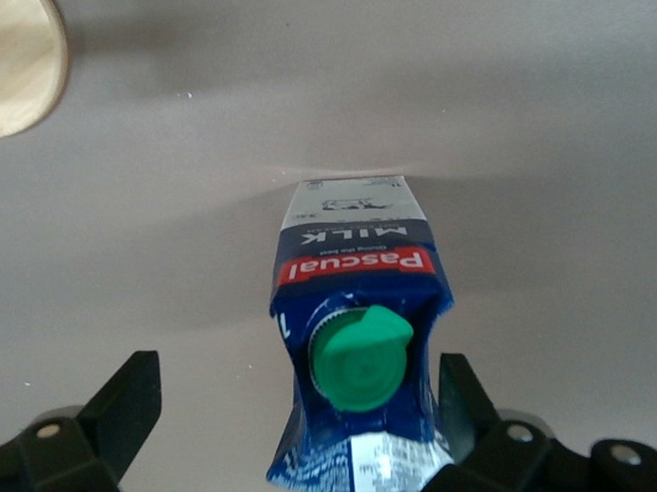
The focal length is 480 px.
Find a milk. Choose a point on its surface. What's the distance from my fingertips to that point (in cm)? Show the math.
Where the fingertips would meet: pixel (299, 381), depth ≈ 16.4 cm
Milk: pixel (356, 339), depth ≈ 15.3 cm
Ahead = object depth - fingertip depth = 15.3 - 16.4 = -1.1 cm
Right of the fingertips ≈ 1.9 cm
Down from the fingertips ≈ -1.8 cm
Total distance = √(ahead² + right² + down²) = √((-1.1)² + 1.9² + (-1.8)²) = 2.8 cm
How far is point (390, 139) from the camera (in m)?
0.334
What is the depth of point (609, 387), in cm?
38.4
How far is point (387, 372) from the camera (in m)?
0.156
